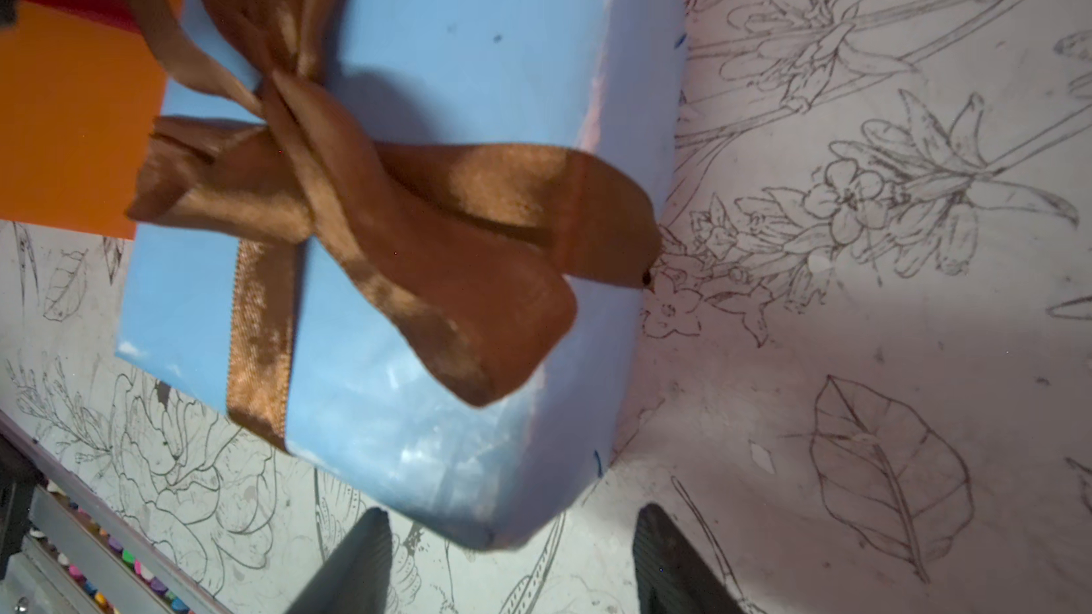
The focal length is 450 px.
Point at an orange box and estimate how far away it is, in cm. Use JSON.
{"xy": [22, 111], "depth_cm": 16.9}
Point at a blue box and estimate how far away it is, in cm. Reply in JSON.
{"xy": [510, 34], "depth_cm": 8.4}
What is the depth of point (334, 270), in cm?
9.6
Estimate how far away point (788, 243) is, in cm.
13.3
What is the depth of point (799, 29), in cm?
13.6
